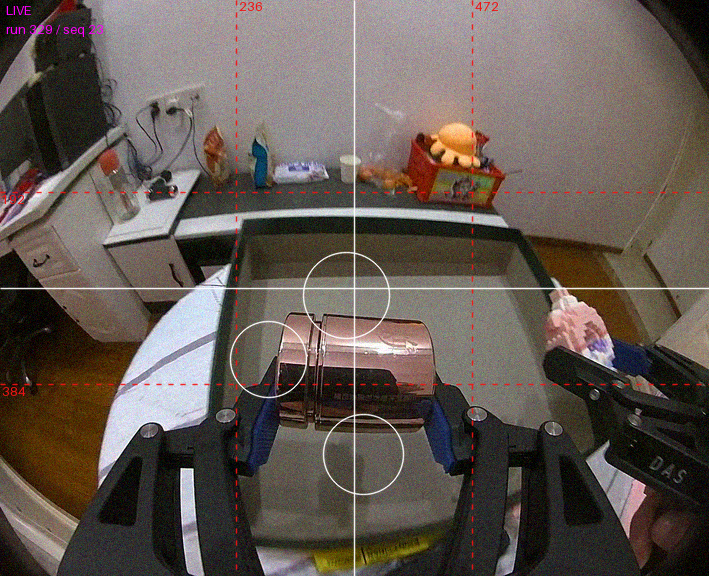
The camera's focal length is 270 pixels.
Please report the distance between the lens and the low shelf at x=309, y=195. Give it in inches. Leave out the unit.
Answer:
34.5
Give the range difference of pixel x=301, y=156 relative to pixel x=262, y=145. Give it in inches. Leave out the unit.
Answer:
7.3
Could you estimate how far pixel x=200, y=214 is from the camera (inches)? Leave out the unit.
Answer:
30.8
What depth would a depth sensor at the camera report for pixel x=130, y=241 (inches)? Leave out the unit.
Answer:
26.3
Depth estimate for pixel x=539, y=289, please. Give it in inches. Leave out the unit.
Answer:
8.8
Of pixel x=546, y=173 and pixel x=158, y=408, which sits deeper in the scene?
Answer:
pixel x=546, y=173
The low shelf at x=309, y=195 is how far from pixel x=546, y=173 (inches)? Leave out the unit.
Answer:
49.1
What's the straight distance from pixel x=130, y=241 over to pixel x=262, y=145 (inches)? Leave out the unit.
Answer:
21.2
